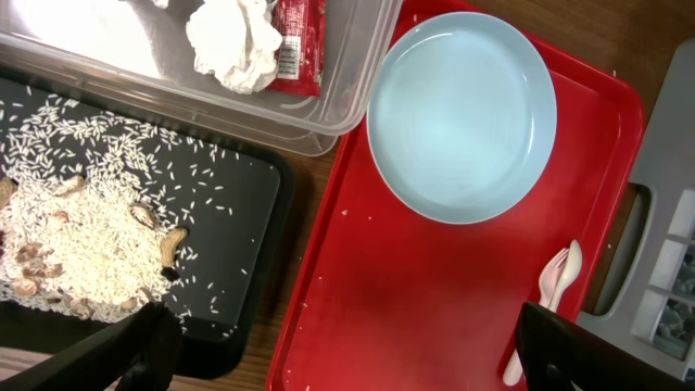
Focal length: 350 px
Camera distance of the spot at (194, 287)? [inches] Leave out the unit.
11.8

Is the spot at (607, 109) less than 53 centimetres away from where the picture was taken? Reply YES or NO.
YES

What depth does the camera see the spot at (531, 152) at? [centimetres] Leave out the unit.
34.6

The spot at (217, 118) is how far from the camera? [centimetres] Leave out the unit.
28.7

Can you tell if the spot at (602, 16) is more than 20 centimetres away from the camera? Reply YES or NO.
YES

